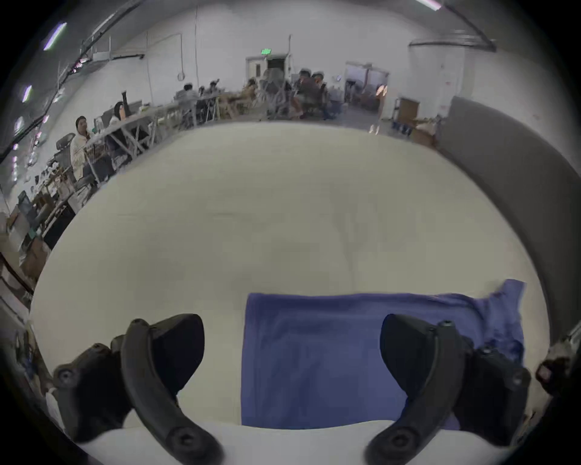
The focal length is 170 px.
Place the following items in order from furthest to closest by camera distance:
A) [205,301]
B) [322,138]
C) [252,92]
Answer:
1. [252,92]
2. [322,138]
3. [205,301]

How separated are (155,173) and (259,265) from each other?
1.918 feet

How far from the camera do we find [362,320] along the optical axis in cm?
19.1

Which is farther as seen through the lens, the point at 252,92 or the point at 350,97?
the point at 350,97

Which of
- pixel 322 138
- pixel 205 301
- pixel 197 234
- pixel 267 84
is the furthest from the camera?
pixel 267 84

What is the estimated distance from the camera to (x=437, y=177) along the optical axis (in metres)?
0.54

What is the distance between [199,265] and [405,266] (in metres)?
0.34

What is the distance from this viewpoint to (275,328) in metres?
0.19

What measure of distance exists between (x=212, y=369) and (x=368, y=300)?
0.22m

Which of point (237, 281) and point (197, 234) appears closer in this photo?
point (237, 281)

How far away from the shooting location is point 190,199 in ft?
1.21

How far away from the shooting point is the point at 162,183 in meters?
0.43

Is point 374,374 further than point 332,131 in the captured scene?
No

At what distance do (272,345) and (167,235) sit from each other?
280 millimetres

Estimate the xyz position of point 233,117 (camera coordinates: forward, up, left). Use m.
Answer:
(3.741, 3.058, 1.513)

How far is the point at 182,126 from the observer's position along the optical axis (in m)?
3.54

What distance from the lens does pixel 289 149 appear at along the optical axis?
58.8 cm

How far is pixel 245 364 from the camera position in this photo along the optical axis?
0.508ft

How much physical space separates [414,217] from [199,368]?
1.606ft

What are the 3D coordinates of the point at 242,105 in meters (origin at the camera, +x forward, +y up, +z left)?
(4.034, 3.737, 1.429)

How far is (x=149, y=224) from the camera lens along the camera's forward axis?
1.007 ft

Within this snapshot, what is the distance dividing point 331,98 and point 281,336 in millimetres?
6703

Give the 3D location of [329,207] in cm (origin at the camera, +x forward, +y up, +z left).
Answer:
(35.2, 5.4, -8.1)
